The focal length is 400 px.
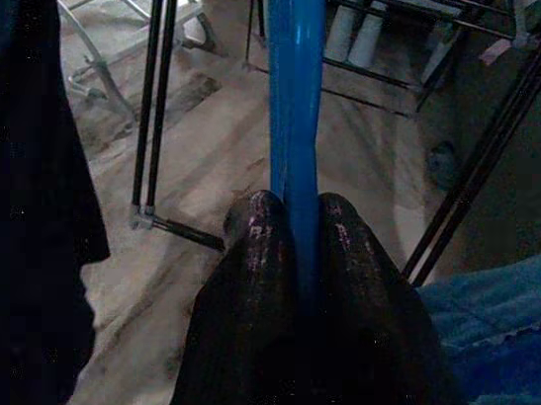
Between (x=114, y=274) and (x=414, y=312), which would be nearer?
(x=414, y=312)

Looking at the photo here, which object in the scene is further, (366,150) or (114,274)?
(366,150)

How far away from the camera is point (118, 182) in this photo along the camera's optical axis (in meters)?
0.94

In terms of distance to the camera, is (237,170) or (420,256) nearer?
(420,256)

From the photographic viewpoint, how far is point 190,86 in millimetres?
1149

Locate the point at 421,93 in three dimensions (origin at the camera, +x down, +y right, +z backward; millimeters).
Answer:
(-333, 460, -1228)

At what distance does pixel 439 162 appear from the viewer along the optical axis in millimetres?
1057

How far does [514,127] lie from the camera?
568mm

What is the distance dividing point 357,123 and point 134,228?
26.08 inches

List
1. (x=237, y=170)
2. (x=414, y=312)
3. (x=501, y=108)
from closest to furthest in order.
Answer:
(x=414, y=312)
(x=501, y=108)
(x=237, y=170)

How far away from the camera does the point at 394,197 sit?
1.00 meters

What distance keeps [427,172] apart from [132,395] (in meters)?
0.86

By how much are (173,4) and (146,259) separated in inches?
19.51

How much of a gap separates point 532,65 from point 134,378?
0.80m

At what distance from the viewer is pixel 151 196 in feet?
2.73

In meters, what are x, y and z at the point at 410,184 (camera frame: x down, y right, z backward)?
(-0.047, 0.360, -1.037)

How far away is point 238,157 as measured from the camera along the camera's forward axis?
102.8 centimetres

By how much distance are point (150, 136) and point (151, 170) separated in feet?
0.81

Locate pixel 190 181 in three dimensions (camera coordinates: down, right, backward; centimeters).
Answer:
(-5.1, -19.4, -96.6)

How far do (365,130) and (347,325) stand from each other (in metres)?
1.11

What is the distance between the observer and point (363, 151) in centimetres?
107.6

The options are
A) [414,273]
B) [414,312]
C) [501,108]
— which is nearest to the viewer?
[414,312]

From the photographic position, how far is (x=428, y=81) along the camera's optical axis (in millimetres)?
1198
